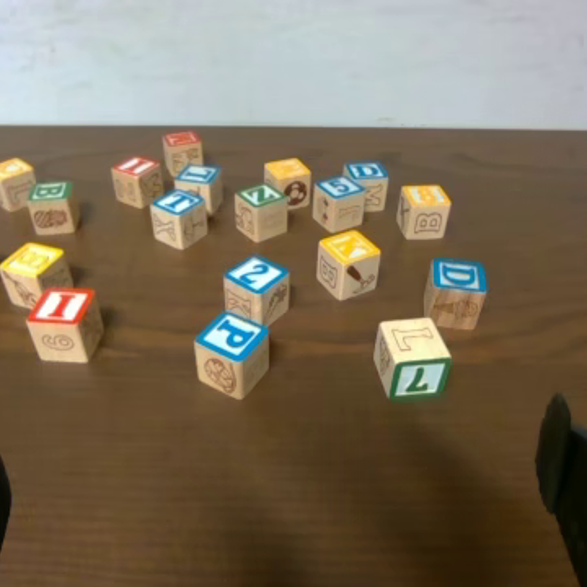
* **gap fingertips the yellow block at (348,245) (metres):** 0.265
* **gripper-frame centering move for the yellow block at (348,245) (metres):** 0.052 to the right, then 0.045 down
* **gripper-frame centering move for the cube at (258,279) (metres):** 0.006 to the left, then 0.054 down
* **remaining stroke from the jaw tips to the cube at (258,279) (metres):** 0.220
